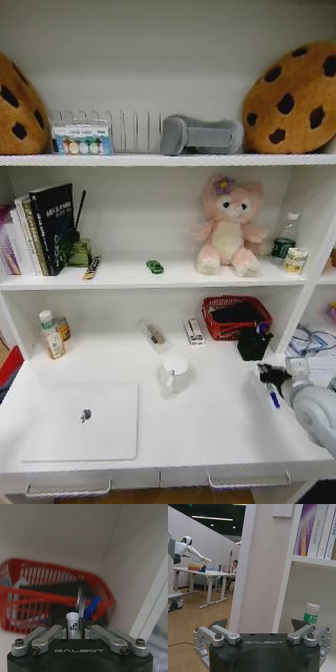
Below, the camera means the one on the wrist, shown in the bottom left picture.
- Guess how far the spot at pixel (51, 590) is from the lens. [centimetres]
- 43.6 centimeters
- Guess how far the spot at pixel (4, 567) is from the lens. [centimetres]
- 39.9 centimeters
- Guess how far the spot at pixel (160, 641) is from the lens. [centimetres]
- 43.4 centimeters
